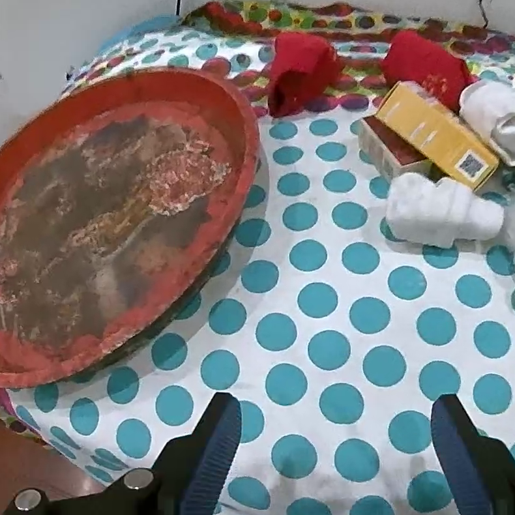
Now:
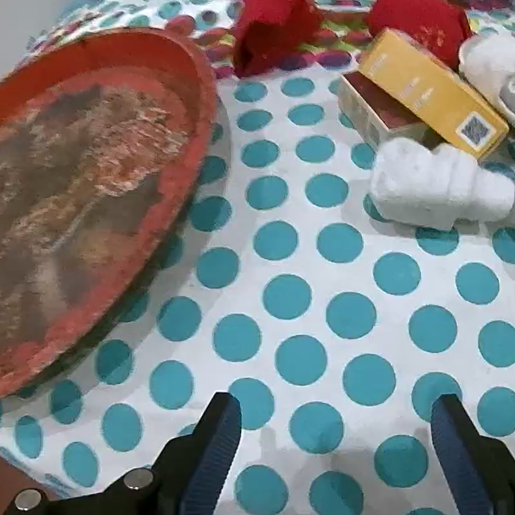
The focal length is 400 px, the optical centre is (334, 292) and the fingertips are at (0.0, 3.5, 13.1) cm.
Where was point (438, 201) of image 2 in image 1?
[440, 224]
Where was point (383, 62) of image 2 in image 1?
[396, 110]
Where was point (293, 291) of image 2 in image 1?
[322, 295]
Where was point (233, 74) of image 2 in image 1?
[267, 114]
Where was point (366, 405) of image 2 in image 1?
[381, 386]
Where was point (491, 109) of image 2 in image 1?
[484, 147]
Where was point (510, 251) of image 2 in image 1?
[500, 265]
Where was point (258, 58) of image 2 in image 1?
[289, 101]
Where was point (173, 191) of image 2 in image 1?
[224, 213]
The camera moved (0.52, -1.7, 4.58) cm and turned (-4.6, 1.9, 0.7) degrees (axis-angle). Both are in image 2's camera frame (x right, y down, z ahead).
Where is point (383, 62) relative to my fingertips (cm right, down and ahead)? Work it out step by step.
In image 1: (396, 110)
Lens distortion: too large to triangulate
Depth: about 19.3 cm
Right of the camera: about 2.7 cm
Down from the camera: about -12.6 cm
From the fingertips = (right, down, depth) - fingertips = (2.7, -12.6, 19.3) - (0.0, 3.5, 13.1) = (2.7, -16.1, 6.2) cm
Between the fingers? no
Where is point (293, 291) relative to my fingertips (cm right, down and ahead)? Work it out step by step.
In image 1: (322, 295)
Lens distortion: small
Corrected for the turn = (322, 295) rotated by (4.6, -1.9, -0.7) degrees = (308, 263)
Disparity in y = 263 - 291 = -28 px
Pixels from centre = 263 - 292 = -29 px
Depth = (focal length * move down - pixels from centre * move ahead) / disparity = (400 * (-1.7) - (-29) * 4.58) / (-28) = (-680 - (-132.82)) / (-28) = -547.18 / (-28) = 19.5 cm
Right of the camera = (x - centre x) * depth / focal length = (293 - 334) * 19.5 / 400 = -2.0 cm
Down from the camera = (y - centre y) * depth / focal length = (291 - 292) * 19.5 / 400 = 0.0 cm
From the fingertips = (right, down, depth) - fingertips = (-2.0, 0.0, 19.5) - (0.0, 3.5, 13.1) = (-2.0, -3.5, 6.4) cm
Between the fingers? no
